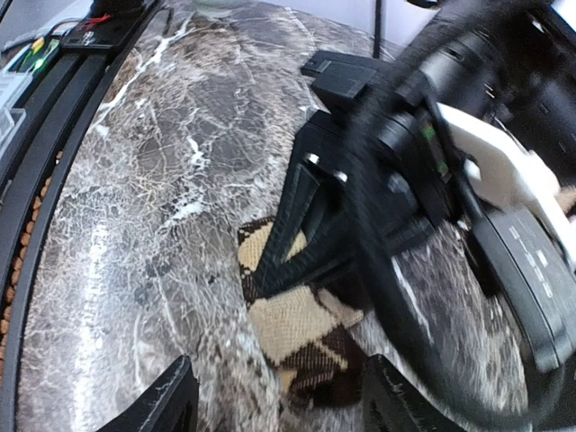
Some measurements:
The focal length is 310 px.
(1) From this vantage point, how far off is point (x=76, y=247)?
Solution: around 142 mm
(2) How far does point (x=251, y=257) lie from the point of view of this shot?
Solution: around 148 mm
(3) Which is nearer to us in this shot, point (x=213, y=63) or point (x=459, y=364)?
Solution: point (x=459, y=364)
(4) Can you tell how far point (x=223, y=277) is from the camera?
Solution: around 161 mm
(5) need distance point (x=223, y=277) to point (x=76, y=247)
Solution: around 84 mm
